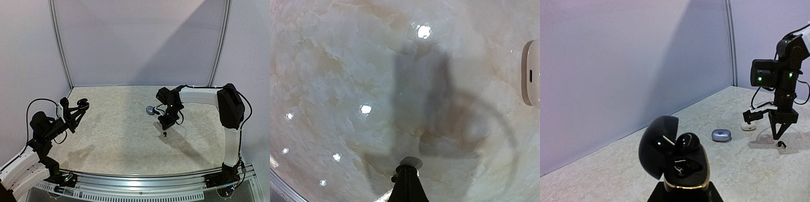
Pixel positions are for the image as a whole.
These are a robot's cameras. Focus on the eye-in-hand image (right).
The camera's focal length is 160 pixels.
### Of the tiny black earbud near (781, 144) and the seated earbud near (687, 141), which sits deeper in the scene?
tiny black earbud

### wondering how long the grey case near (722, 135) is
(in meters) Number only.
0.063

### How far is the seated earbud near (687, 141) to the tabletop near (589, 193) (meters)? Number only.
0.433

